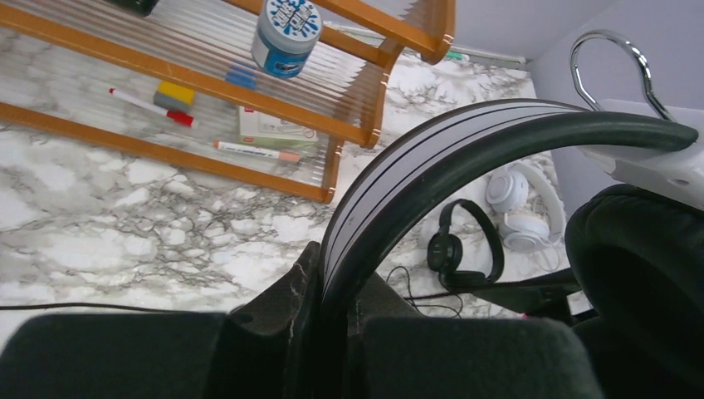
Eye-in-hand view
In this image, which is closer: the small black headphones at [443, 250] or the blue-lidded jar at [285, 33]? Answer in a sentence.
The closer one is the blue-lidded jar.
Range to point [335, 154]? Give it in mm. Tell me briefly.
Roughly 561 mm.
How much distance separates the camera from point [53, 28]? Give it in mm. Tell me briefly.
Somewhere near 330 mm.
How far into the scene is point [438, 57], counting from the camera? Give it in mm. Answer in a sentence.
That's 343 mm.
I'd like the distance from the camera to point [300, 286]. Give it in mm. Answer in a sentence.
It's roughly 92 mm from the lens.
